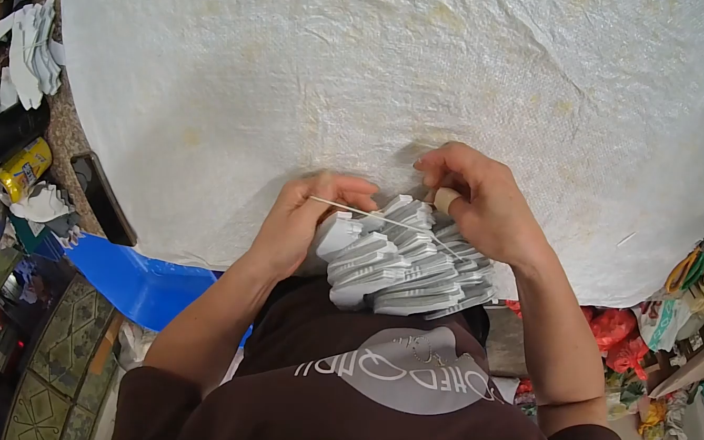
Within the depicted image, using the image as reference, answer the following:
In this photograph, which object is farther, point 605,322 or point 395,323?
point 605,322

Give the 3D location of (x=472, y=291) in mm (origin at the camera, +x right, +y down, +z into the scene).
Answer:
(103, 62, 260)

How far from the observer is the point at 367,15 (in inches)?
8.55

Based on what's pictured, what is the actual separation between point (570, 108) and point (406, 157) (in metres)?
0.17

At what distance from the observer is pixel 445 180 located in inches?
11.29

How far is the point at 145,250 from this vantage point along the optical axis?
0.44 meters

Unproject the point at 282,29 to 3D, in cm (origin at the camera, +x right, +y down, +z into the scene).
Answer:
(-6.0, -15.8, 23.1)

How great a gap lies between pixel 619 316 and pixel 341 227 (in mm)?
1229

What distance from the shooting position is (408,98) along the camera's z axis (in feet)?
0.85

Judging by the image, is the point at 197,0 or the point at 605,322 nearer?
the point at 197,0

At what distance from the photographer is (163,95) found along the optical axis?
0.28 metres

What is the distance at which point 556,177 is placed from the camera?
0.923 feet

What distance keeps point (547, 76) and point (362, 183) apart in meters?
0.19

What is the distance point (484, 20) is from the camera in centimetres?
20.4

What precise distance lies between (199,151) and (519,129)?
322mm

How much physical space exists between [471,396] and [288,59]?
0.29 meters

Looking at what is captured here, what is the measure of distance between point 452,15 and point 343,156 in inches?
6.40

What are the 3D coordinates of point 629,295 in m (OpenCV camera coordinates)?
(0.460, 0.129, 0.378)

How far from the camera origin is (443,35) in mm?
219

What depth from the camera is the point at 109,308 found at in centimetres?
201.3
